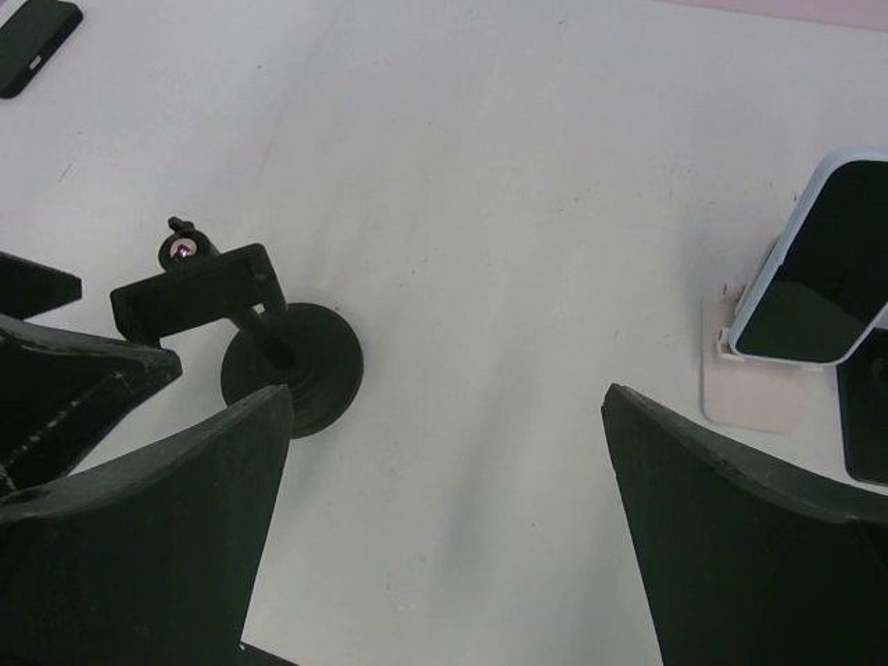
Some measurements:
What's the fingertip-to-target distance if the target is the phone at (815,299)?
approximately 287 mm
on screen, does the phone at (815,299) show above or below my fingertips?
above
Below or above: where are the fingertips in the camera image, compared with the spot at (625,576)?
above
